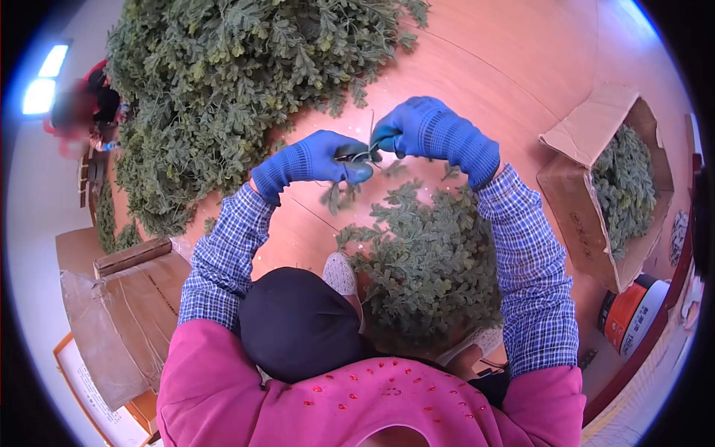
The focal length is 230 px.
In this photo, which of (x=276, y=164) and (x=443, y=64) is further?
(x=443, y=64)

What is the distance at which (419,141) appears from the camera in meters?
0.226

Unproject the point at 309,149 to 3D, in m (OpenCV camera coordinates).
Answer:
(-0.063, -0.094, 0.275)

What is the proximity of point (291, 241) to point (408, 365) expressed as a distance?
482 millimetres

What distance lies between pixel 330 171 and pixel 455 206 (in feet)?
0.968

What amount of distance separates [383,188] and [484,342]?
50.2 cm

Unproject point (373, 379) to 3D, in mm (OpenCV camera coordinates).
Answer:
(16, 182, 224)

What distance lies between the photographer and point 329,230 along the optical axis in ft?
1.968

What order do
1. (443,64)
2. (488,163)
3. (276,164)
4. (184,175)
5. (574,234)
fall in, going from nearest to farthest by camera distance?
(488,163), (276,164), (574,234), (443,64), (184,175)

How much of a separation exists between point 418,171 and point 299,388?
0.480 meters

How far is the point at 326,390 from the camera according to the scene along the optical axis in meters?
0.189

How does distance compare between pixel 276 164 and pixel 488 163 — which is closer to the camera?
pixel 488 163

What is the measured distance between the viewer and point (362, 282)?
1.970 ft

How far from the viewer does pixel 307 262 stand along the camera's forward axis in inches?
24.86

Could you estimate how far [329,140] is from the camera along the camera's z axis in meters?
0.283

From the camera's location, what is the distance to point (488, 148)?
198 millimetres

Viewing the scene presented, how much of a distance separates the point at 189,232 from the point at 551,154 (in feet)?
4.211

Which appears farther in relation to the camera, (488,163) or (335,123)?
(335,123)

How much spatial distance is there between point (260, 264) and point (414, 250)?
0.478 meters

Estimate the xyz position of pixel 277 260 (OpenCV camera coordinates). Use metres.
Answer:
(-0.251, 0.111, 0.663)

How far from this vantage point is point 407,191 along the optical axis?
0.502 m

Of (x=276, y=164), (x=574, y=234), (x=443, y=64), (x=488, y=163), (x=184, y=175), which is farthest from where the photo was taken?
(x=184, y=175)

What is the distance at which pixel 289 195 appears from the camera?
24.36 inches
